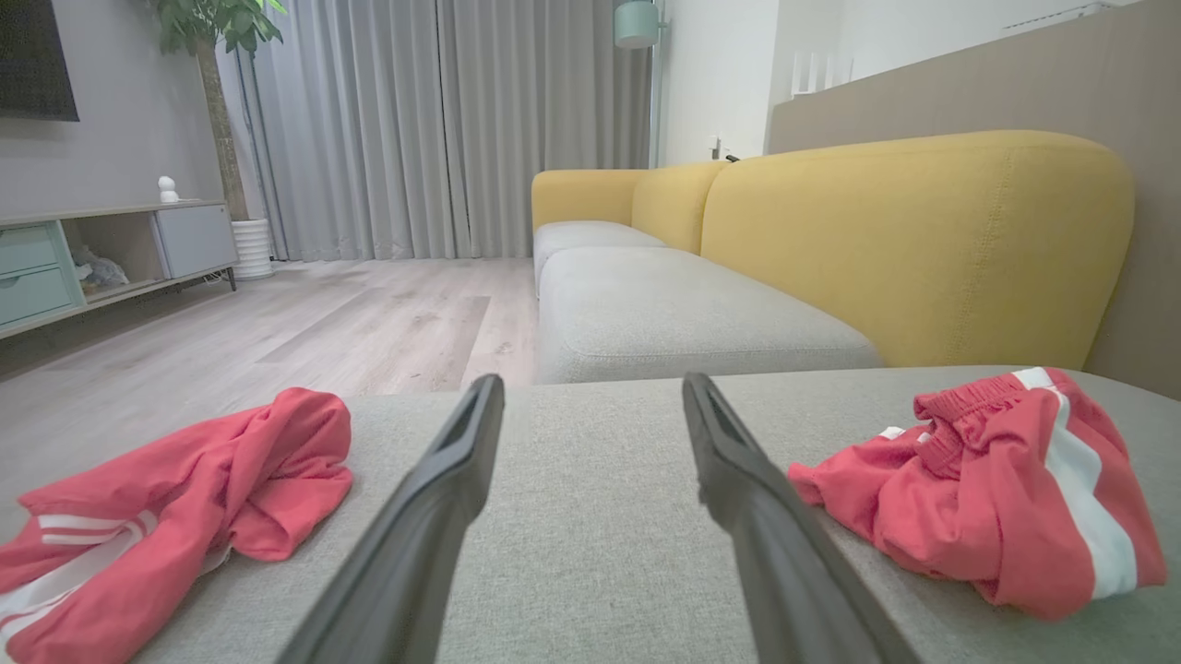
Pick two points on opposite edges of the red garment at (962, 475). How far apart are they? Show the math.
Actual size ≈ 11.5 cm
Endpoints: (935, 394), (1005, 603)
Size in the image = sqrt((1005 - 935)^2 + (603 - 394)^2) = 220 px
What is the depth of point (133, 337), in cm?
172.5
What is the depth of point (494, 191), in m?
3.472
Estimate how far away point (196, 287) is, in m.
2.560
